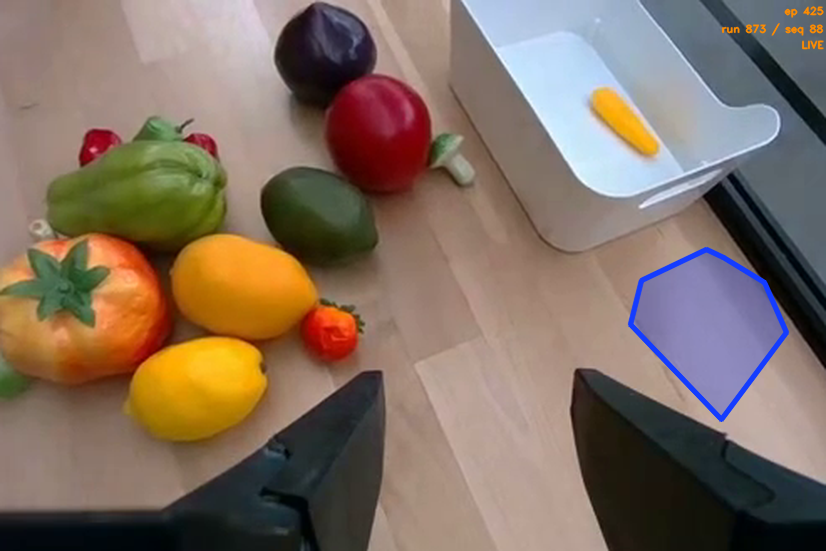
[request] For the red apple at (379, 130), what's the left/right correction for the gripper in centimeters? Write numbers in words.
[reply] left four centimetres
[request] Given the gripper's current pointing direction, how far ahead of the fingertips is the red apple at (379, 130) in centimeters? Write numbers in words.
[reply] twenty-five centimetres
